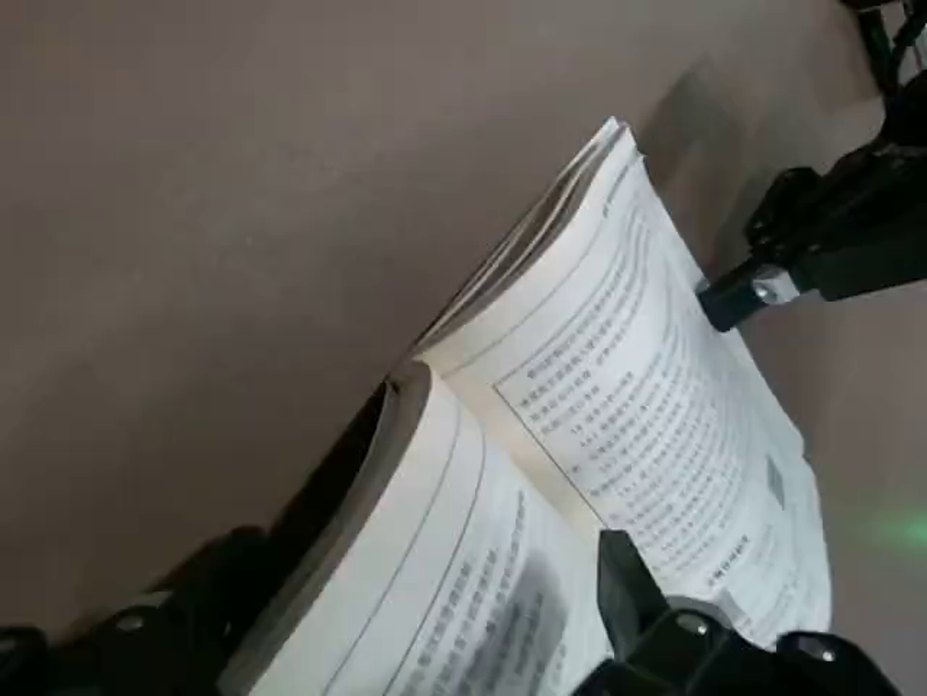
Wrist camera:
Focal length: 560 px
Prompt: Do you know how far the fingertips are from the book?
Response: 67 mm

